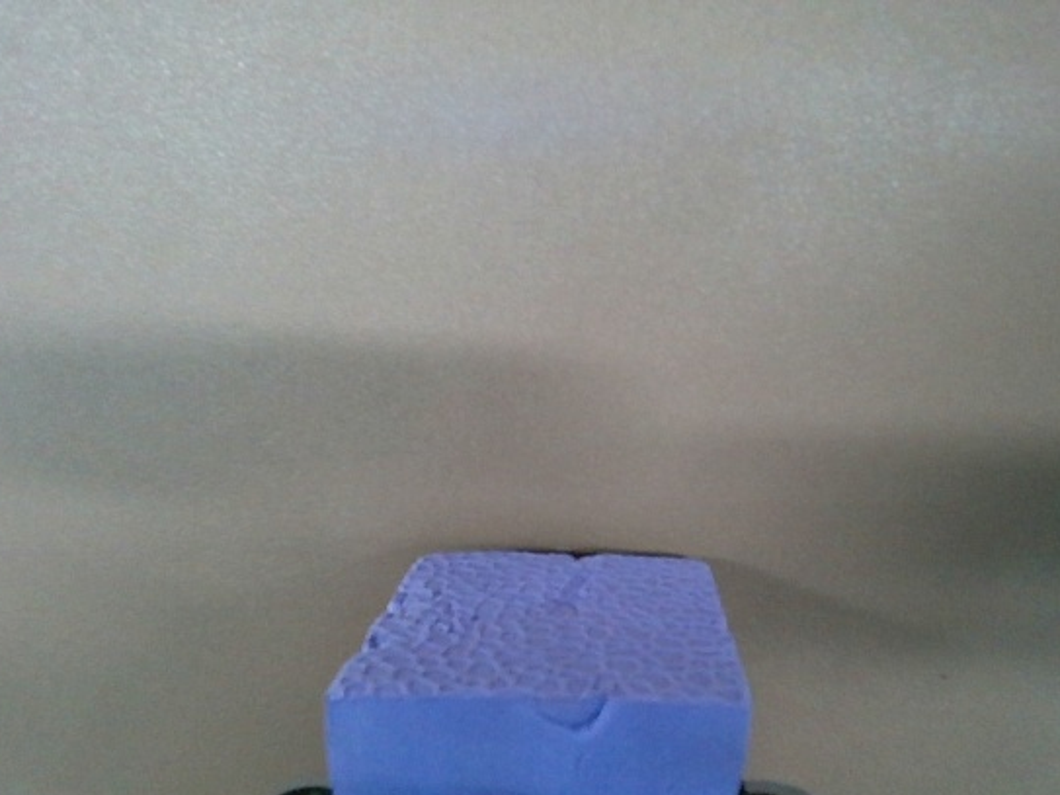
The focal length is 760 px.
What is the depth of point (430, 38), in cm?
13.8
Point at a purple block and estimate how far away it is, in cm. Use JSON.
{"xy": [553, 702], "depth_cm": 9.9}
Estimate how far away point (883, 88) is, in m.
0.138
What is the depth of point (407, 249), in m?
0.147
